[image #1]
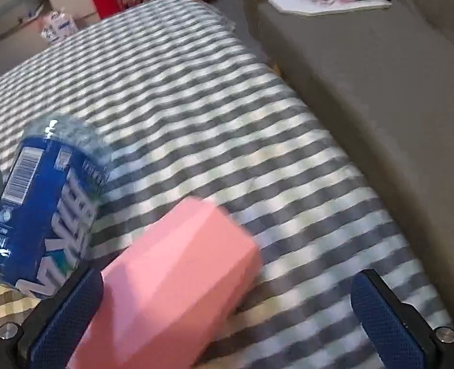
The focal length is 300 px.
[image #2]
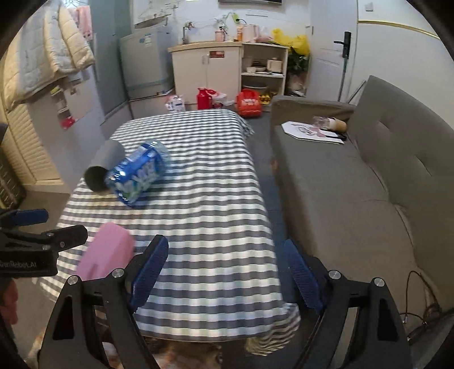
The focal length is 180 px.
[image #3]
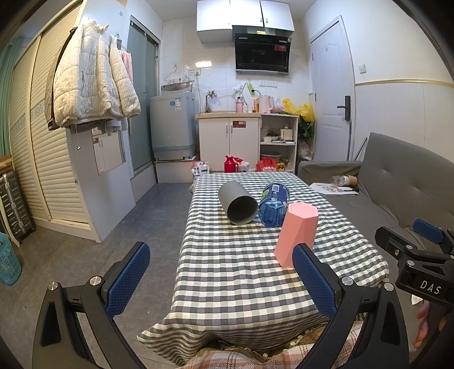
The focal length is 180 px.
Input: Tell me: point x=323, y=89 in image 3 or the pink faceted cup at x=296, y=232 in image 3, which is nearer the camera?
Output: The pink faceted cup at x=296, y=232 in image 3
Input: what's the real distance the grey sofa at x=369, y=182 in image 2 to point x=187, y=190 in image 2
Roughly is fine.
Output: ~78 cm
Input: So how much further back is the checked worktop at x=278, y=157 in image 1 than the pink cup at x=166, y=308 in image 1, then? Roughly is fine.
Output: ~9 cm
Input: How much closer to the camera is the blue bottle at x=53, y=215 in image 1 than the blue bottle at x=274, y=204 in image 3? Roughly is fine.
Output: 20 cm
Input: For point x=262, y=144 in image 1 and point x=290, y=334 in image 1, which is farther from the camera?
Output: Point x=262, y=144 in image 1
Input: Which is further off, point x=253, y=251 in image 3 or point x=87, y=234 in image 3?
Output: Point x=87, y=234 in image 3
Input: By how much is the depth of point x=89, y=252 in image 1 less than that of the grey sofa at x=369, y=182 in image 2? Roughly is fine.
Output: 41 cm
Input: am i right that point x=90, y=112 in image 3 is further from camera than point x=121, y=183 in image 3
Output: Nope
